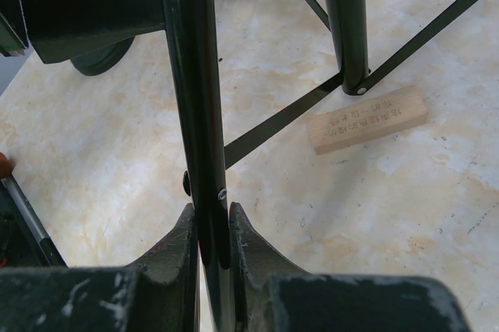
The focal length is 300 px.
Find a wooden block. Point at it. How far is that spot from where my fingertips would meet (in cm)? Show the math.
Where the fingertips would meet: pixel (218, 209), depth: about 14.9 cm
Wooden block: pixel (394, 112), depth: about 19.9 cm
Ahead = object depth - fingertip depth = 19.9 - 14.9 = 5.0 cm
Right of the fingertips: about 11.6 cm
Down from the fingertips: about -5.8 cm
Straight-line distance = sqrt(ahead^2 + right^2 + down^2) = sqrt(5.0^2 + 11.6^2 + (-5.8)^2) = 13.9 cm
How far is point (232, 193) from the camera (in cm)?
24.9
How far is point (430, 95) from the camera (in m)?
0.206
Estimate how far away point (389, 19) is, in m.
0.237
